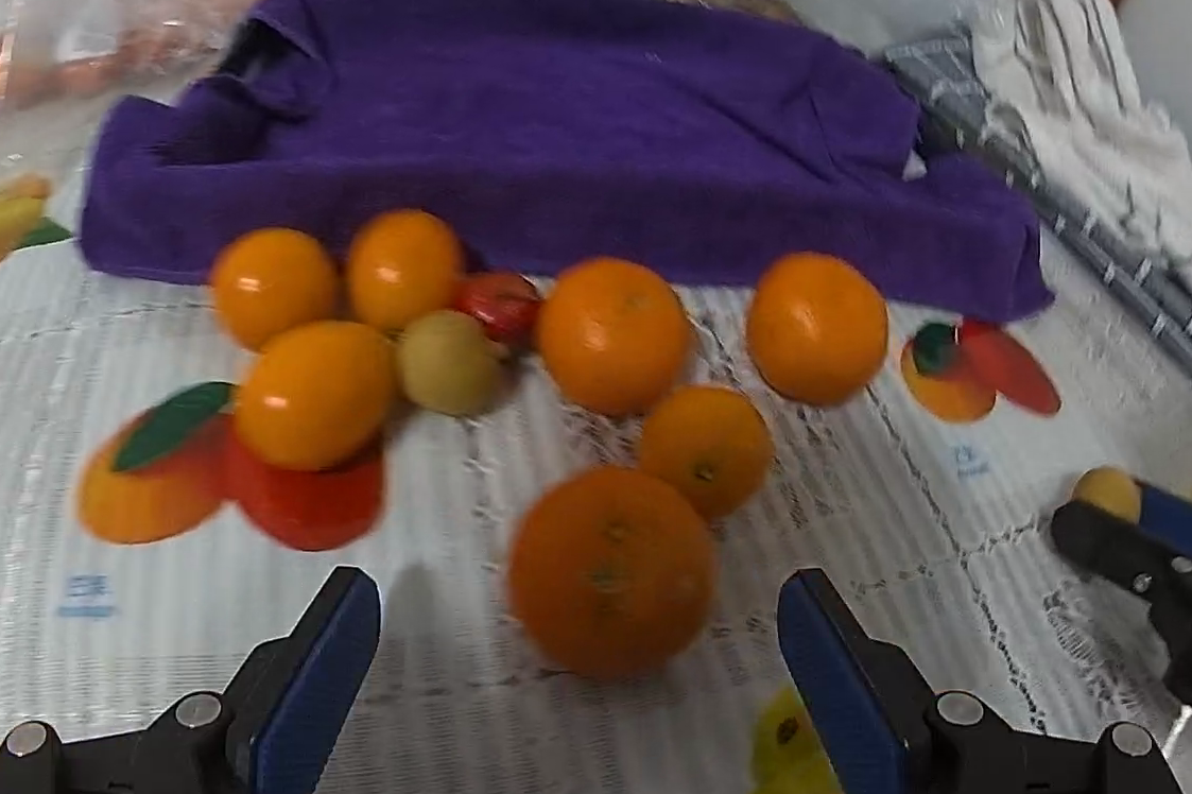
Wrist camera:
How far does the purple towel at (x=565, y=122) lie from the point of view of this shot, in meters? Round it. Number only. 0.26
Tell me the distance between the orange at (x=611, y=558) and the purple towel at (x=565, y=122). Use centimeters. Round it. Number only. 21
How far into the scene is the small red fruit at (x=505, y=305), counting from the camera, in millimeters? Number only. 164
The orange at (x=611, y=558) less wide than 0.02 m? No.
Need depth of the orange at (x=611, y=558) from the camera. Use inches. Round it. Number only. 4
